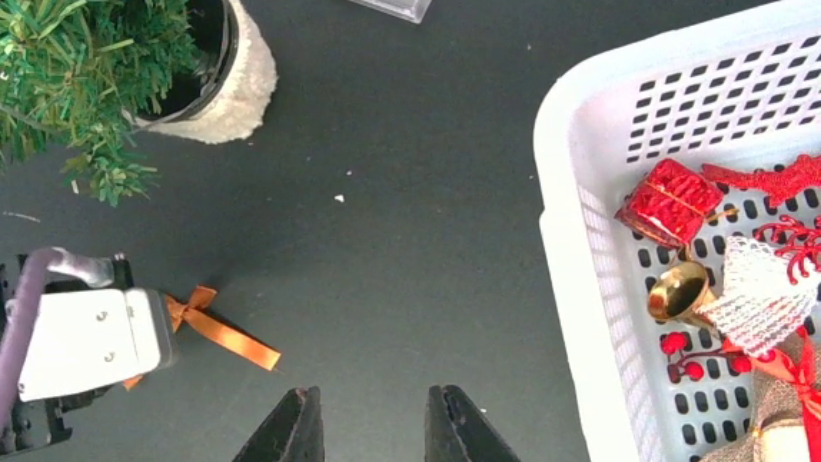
**Question:** With respect to the orange ribbon seen at (x=235, y=341), does a rightward slide of the gripper in the camera image move it away from it or toward it?
(a) toward it
(b) away from it
**Answer:** b

**Question:** Where should a robot be, right or left of the orange ribbon seen at (x=235, y=341), to push it away from the side edge of the picture it's nearest?
(a) right
(b) left
**Answer:** b

